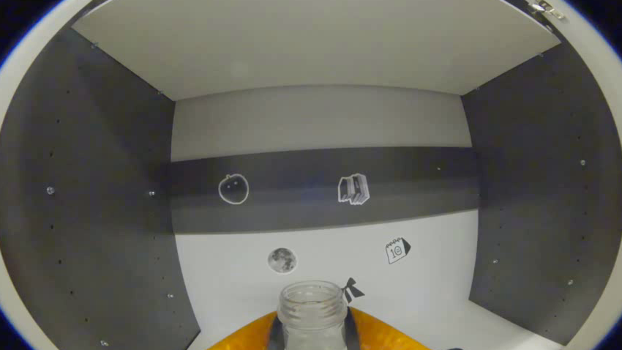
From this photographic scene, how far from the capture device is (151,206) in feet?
0.86

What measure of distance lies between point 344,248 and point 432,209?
0.533 ft

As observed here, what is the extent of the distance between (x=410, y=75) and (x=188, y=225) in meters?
0.43

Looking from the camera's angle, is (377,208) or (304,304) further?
(377,208)

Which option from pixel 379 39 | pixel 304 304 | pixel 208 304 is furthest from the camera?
pixel 208 304

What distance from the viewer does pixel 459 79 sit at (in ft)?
0.99

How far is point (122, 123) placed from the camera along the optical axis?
202 millimetres

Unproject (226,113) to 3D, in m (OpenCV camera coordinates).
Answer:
(-0.132, -0.111, 0.342)

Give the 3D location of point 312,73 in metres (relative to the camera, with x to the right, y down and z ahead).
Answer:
(0.002, -0.168, 0.312)

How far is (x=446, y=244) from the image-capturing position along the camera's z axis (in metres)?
0.34

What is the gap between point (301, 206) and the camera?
1.091 ft

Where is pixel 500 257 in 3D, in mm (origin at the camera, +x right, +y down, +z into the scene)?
(317, 147, 272)

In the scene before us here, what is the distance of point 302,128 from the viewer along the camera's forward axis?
344 millimetres

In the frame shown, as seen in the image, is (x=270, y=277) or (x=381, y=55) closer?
(x=381, y=55)

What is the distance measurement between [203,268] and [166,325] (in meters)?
0.13

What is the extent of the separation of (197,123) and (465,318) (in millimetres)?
606

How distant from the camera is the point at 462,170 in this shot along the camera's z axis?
35.1 centimetres

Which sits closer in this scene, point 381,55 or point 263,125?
point 381,55

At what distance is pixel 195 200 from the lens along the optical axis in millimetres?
325

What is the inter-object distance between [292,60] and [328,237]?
284 mm

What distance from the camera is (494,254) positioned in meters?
0.29

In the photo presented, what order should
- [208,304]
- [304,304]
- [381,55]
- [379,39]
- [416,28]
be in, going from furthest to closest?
[208,304] → [381,55] → [379,39] → [416,28] → [304,304]

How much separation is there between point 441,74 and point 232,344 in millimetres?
425
